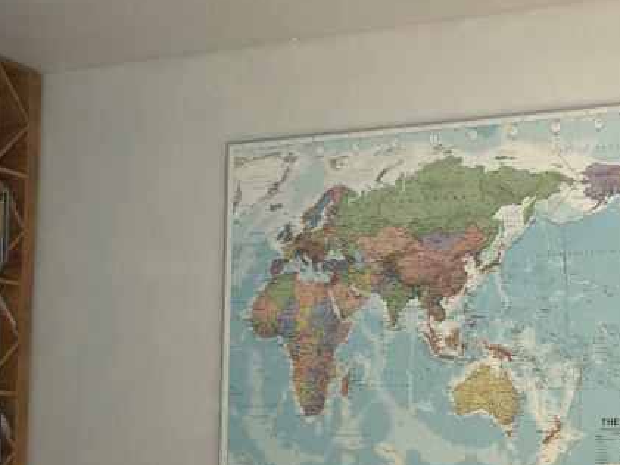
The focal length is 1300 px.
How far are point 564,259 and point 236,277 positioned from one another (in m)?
1.80

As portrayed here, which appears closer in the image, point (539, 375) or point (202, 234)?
point (539, 375)

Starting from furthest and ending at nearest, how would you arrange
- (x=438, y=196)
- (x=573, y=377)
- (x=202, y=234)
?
(x=202, y=234)
(x=438, y=196)
(x=573, y=377)

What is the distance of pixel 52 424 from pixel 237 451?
47.7 inches

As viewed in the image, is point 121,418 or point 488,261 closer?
point 488,261

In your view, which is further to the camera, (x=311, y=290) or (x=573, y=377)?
(x=311, y=290)

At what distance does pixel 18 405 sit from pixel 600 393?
328 centimetres

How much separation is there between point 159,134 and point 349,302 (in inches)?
60.8

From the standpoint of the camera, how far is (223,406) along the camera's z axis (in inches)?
270

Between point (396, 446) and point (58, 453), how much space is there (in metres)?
2.06

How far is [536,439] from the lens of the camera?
19.9 ft

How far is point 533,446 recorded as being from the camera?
19.9ft

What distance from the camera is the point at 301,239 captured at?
6.82 m

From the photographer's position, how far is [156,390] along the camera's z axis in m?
7.09

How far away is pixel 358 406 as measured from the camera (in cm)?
651

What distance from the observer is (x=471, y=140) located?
255 inches

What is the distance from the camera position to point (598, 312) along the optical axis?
6.02 meters

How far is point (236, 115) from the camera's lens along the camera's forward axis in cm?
715

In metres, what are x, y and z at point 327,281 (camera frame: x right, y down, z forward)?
(0.09, 0.25, 6.70)

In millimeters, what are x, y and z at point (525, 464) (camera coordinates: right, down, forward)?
(1015, 1096, 6061)

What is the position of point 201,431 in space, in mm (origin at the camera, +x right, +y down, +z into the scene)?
(-573, 1057, 6919)

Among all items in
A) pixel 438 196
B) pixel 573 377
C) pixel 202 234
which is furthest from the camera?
pixel 202 234

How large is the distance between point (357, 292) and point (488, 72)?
1.28 metres
